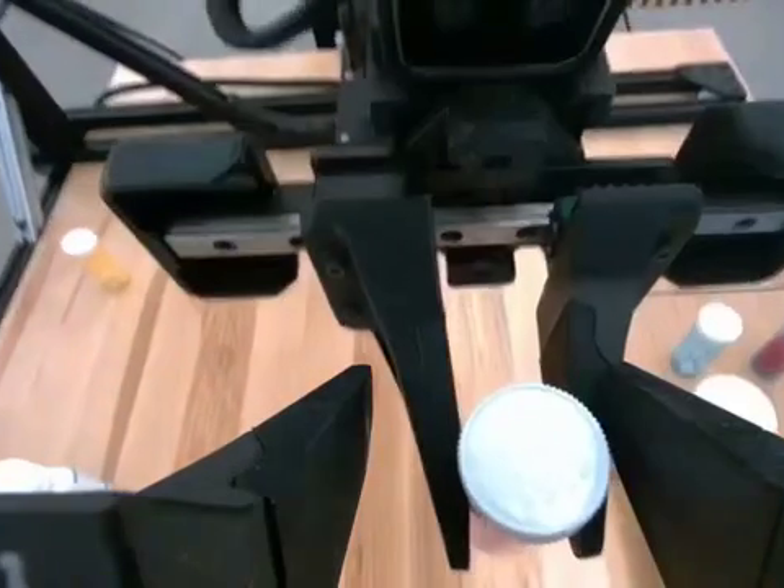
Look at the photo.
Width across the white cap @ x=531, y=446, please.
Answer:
roughly 2.7 cm
